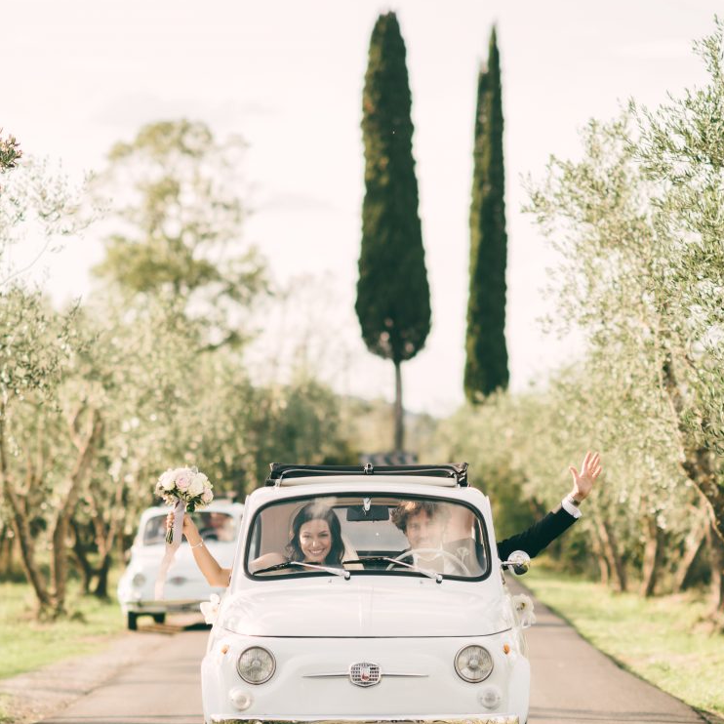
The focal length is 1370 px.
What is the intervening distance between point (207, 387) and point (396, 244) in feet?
37.0

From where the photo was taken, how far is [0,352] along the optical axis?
1431 cm

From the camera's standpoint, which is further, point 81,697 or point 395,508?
point 81,697

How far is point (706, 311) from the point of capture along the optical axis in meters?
11.3

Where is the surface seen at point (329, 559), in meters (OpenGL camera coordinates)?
(-0.21, -1.28, -8.87)

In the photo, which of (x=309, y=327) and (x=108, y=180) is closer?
(x=108, y=180)

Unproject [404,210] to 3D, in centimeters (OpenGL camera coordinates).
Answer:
(146, 522, -4722)

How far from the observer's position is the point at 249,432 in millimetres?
44864

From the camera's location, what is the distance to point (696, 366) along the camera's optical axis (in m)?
12.2

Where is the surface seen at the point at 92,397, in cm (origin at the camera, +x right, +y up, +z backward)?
(-509, -67, -2577)

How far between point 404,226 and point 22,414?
2206 centimetres

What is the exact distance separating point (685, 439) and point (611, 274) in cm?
189

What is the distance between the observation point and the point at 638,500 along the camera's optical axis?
1844 cm

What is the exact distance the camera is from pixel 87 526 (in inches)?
1577

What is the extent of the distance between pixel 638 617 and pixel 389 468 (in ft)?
66.7

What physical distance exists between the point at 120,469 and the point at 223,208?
2694 centimetres

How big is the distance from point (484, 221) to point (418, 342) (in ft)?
31.0

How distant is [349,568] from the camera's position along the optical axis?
8760mm

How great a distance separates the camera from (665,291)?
12.0m

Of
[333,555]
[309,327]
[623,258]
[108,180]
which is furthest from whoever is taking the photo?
[309,327]

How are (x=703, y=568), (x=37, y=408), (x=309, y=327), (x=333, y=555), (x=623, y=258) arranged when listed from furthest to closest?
(x=309, y=327) → (x=703, y=568) → (x=37, y=408) → (x=623, y=258) → (x=333, y=555)

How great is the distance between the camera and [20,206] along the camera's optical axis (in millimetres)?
14605

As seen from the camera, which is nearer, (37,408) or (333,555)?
(333,555)
